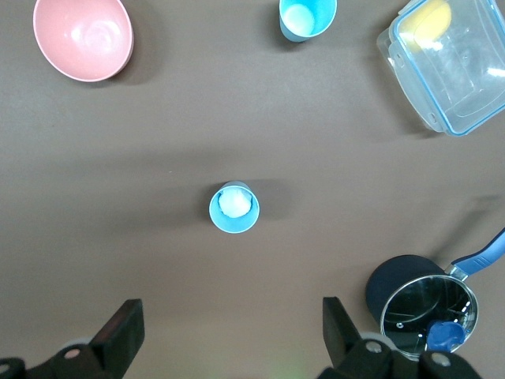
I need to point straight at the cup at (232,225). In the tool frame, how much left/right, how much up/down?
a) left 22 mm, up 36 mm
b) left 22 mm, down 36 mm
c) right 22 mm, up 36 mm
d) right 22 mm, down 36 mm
b
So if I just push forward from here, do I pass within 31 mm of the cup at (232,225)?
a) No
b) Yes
a
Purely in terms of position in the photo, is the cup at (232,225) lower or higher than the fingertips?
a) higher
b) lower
a
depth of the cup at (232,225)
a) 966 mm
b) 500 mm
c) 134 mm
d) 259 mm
b
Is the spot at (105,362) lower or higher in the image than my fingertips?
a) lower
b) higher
a
